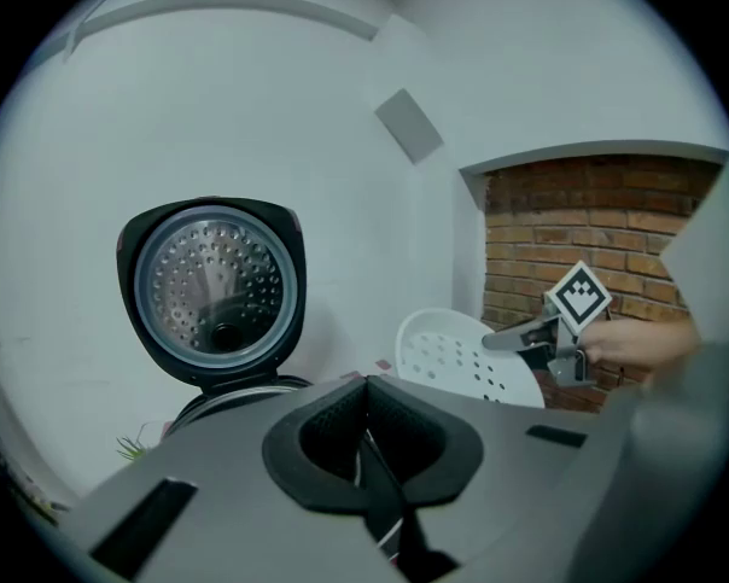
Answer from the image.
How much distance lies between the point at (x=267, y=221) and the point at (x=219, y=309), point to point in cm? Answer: Approx. 14.1 cm
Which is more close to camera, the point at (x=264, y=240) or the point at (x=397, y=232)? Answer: The point at (x=264, y=240)
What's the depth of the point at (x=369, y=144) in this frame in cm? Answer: Approx. 48.4 cm
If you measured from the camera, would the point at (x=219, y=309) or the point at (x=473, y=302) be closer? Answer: The point at (x=219, y=309)
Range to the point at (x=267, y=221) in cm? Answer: Approx. 21.6 cm
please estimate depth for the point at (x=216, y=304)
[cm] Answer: Approx. 21.4 cm
